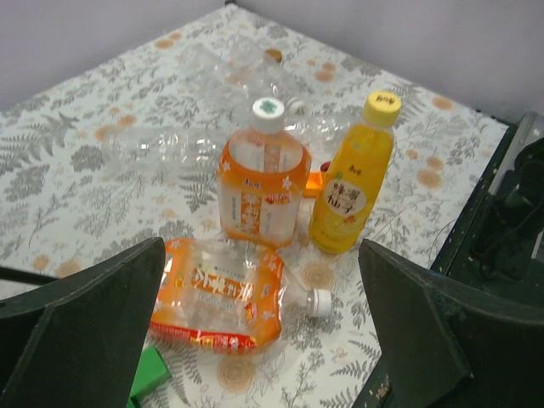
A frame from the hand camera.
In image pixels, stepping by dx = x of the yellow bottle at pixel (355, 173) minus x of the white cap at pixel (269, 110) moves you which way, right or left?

Right

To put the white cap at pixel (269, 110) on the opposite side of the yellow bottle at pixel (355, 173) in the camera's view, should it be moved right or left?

Right

